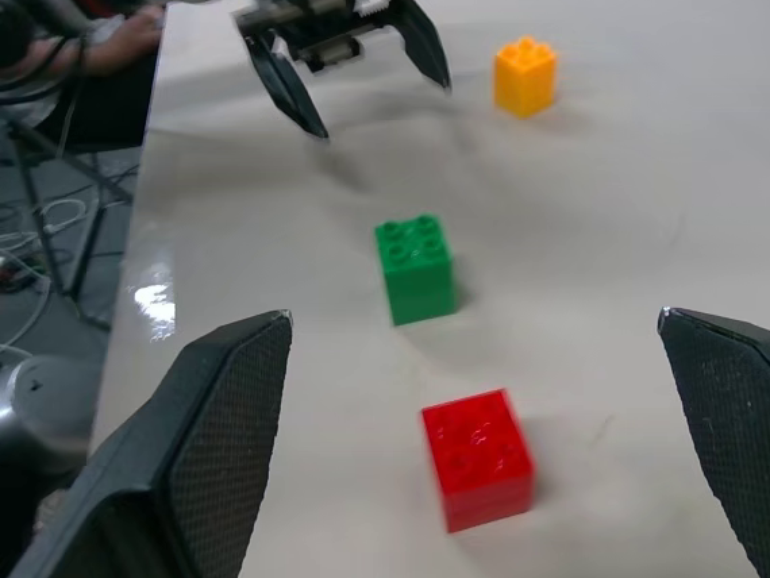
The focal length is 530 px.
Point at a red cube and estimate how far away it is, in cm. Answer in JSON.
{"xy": [484, 467], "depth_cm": 16.7}
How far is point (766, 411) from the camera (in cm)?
7.1
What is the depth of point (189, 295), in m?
0.29
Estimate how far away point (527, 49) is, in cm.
36.1
